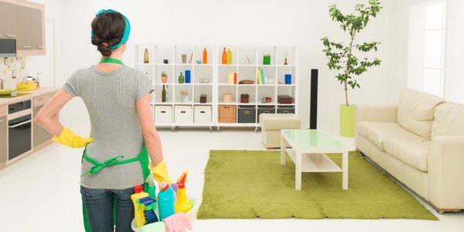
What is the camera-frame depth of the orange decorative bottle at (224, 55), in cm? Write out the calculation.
Edge pixels: (224, 47), (224, 64)
True size across the view ≈ 30.9 cm
Size in pixels = 64 − 47 = 17 px
Focal length ≈ 490 px
Distance from the camera = focal length × true size / size in pixels = 490 × 30.9 / 17 = 890.6 cm
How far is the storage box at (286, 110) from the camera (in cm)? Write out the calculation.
Edge pixels: (276, 109), (295, 109)
True size across the view ≈ 32.7 cm
Size in pixels = 295 − 276 = 19 px
Distance from the camera = focal length × true size / size in pixels = 490 × 32.7 / 19 = 843.3 cm
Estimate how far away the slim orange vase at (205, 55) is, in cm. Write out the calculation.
Edge pixels: (205, 47), (205, 64)
True size across the view ≈ 29.9 cm
Size in pixels = 64 − 47 = 17 px
Distance from the camera = focal length × true size / size in pixels = 490 × 29.9 / 17 = 861.8 cm
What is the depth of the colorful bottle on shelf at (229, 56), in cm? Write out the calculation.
Edge pixels: (229, 48), (229, 64)
True size across the view ≈ 28.2 cm
Size in pixels = 64 − 48 = 16 px
Distance from the camera = focal length × true size / size in pixels = 490 × 28.2 / 16 = 863.6 cm
